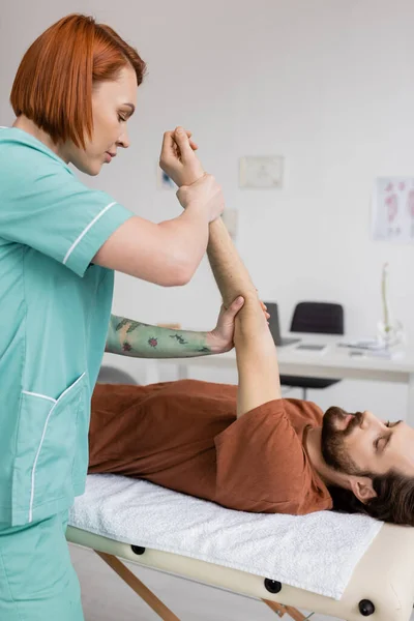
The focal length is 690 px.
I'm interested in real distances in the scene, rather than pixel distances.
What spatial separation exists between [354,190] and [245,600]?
2943mm

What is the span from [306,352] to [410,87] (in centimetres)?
219

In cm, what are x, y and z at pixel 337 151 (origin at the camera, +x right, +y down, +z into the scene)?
(85, -103, 447)

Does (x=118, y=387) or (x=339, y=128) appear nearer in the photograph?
(x=118, y=387)

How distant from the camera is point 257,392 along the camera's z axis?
1573mm

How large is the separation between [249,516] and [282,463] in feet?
0.46

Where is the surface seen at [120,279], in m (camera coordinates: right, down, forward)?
(-0.65, -0.23, 5.15)

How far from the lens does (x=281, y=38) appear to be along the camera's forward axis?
4562 millimetres

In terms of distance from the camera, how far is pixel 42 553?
114 cm

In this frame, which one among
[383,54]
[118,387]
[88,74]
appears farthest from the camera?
[383,54]

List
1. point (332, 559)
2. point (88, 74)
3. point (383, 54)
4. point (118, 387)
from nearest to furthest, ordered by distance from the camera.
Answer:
point (88, 74) → point (332, 559) → point (118, 387) → point (383, 54)

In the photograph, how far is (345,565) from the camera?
125 cm

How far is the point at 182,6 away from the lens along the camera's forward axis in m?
4.84

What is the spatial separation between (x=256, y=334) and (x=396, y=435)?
0.41m

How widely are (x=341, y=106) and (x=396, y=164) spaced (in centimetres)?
52

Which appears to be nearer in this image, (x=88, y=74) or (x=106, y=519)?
(x=88, y=74)

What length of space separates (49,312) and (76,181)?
0.21 meters

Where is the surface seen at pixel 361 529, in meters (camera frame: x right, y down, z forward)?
(0.32, 0.45, 1.42)

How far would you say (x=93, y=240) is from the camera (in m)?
0.98

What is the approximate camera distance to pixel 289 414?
182 cm

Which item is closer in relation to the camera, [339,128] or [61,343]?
[61,343]

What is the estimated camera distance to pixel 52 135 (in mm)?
1100

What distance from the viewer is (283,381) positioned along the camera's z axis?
3850 mm
